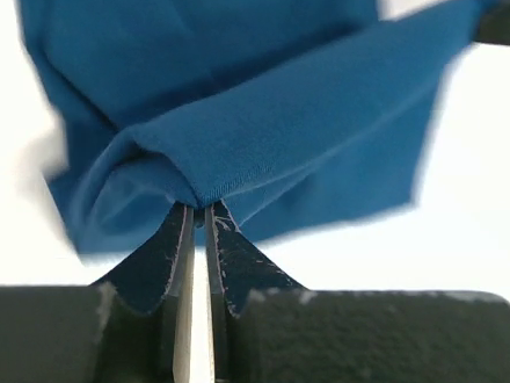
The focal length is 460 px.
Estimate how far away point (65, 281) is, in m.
0.248
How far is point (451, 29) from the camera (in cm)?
22.5
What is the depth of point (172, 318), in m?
0.063
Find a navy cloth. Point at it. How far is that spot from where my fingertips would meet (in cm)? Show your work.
Where the fingertips would meet: pixel (199, 207), depth: about 14.9 cm
Navy cloth: pixel (213, 51), depth: about 26.5 cm
Ahead = object depth - fingertip depth = 26.5 - 14.9 = 11.6 cm
Right of the fingertips: about 0.7 cm
Down from the fingertips: about -7.7 cm
Total distance = sqrt(ahead^2 + right^2 + down^2) = sqrt(11.6^2 + 0.7^2 + (-7.7)^2) = 13.9 cm
